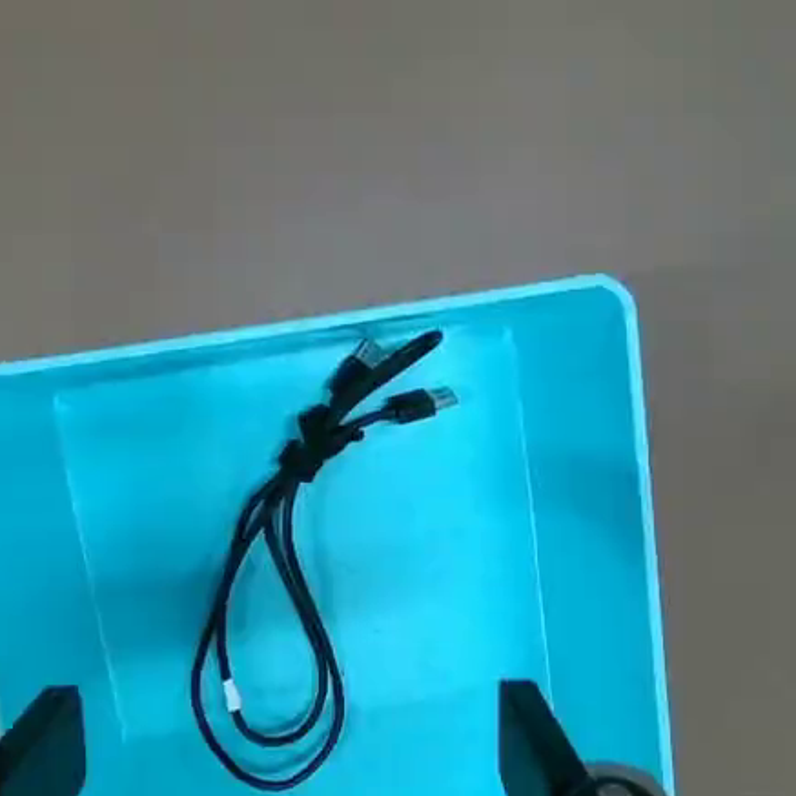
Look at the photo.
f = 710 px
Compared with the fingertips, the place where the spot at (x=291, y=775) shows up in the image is lower.
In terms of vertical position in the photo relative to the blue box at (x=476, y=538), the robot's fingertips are further down.
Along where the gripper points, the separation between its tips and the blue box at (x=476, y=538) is 7.6 in.
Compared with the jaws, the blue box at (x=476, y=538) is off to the right.
